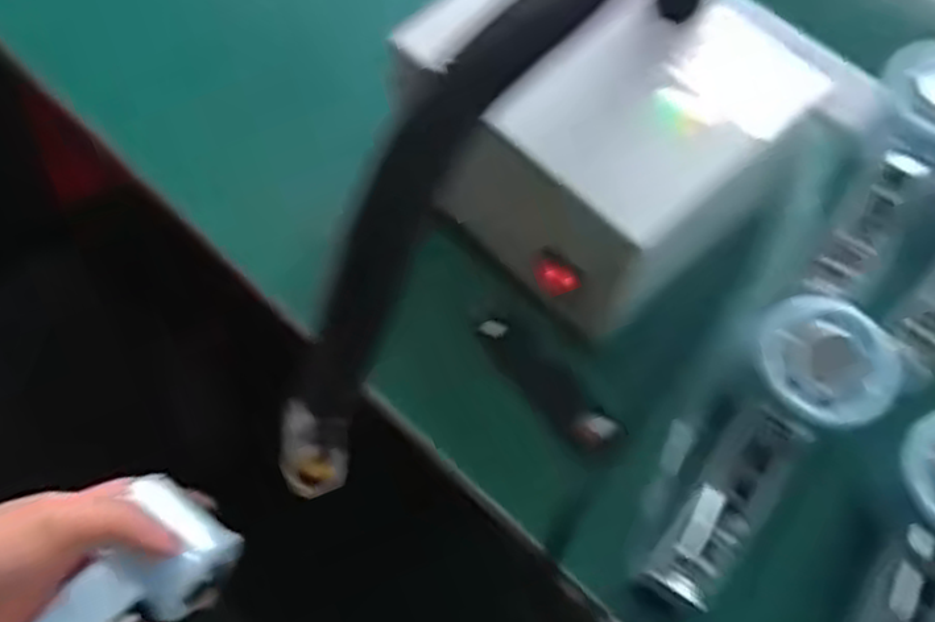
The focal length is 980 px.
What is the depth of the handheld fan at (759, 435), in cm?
44.3
